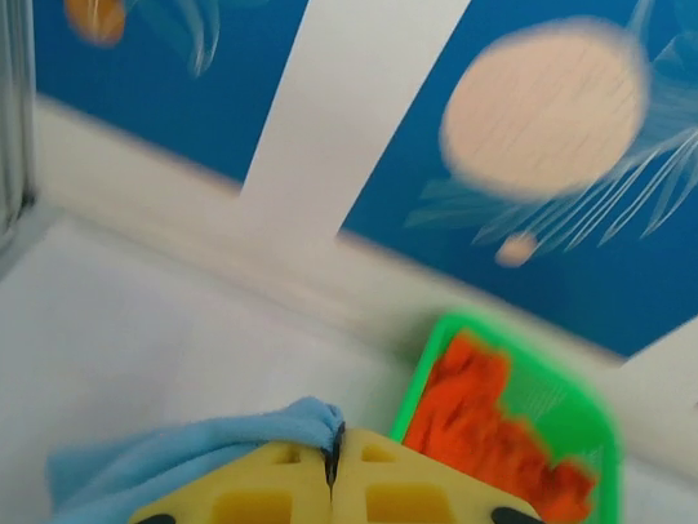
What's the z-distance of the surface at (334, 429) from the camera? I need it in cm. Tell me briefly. From the lens, the surface at (334, 429) is about 8.7 centimeters away.
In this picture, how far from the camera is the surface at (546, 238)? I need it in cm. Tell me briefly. In camera coordinates, the surface at (546, 238) has a depth of 56.6 centimeters.
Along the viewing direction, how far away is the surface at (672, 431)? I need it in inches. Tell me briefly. Along the camera's viewing axis, the surface at (672, 431) is 29.5 inches out.
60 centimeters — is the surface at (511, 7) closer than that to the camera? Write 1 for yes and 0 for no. 1
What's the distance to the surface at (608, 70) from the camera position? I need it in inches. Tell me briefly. The distance between the lens and the surface at (608, 70) is 17.3 inches.
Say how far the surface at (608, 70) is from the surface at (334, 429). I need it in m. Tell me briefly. Between the surface at (608, 70) and the surface at (334, 429), the distance is 0.458 meters.
